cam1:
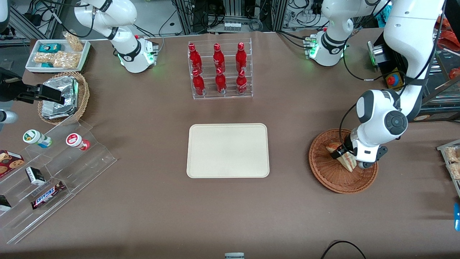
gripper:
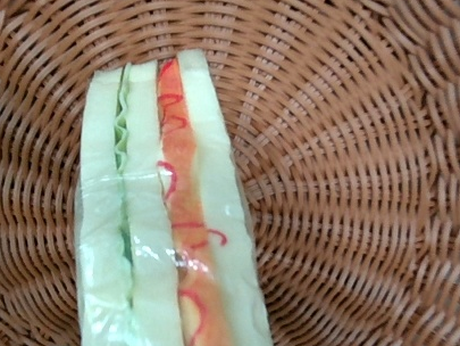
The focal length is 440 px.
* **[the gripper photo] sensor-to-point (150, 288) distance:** 0.117 m
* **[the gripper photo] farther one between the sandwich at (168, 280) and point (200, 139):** point (200, 139)
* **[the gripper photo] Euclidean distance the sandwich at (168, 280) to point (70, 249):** 0.103 m
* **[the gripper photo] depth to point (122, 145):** 0.149 m
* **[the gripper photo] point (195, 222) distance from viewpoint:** 0.130 m
